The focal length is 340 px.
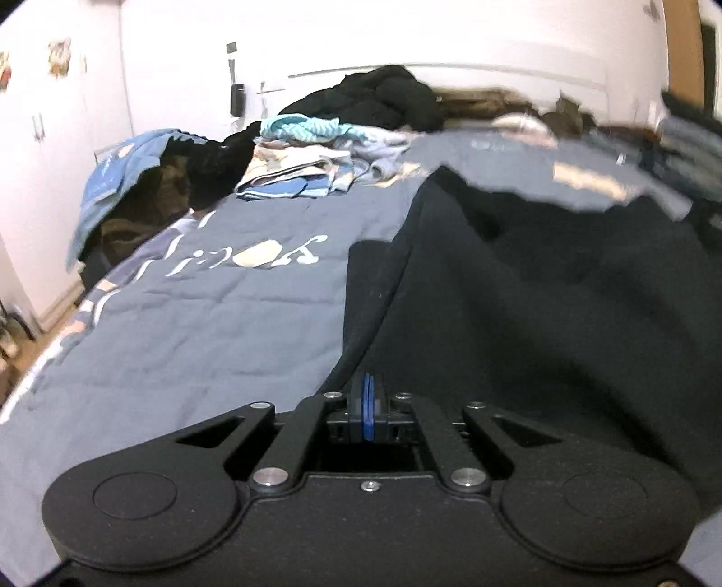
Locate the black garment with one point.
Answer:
(542, 289)

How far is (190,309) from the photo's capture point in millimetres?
314

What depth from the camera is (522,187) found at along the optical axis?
58.5 centimetres

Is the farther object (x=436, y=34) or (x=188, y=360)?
(x=436, y=34)

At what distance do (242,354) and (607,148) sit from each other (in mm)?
1349

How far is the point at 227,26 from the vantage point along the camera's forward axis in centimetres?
127.0

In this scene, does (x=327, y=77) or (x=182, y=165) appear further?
(x=327, y=77)

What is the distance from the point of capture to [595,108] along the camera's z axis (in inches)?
52.26

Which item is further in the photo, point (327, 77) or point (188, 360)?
point (327, 77)

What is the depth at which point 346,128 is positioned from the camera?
2.237 ft

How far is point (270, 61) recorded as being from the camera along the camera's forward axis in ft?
4.574

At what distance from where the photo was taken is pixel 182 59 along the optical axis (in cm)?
136.0

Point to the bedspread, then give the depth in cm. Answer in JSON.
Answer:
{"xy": [217, 316], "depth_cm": 30.0}

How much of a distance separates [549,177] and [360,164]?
42.9cm

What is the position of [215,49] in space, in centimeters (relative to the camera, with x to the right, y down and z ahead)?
(-86.7, -138.1, 134.7)

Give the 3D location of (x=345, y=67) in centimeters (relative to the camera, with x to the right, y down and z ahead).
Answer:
(-12.2, -113.0, 137.3)

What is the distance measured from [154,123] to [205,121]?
39.5cm

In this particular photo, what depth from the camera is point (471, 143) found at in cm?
93.4

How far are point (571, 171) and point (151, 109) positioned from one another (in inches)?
86.95
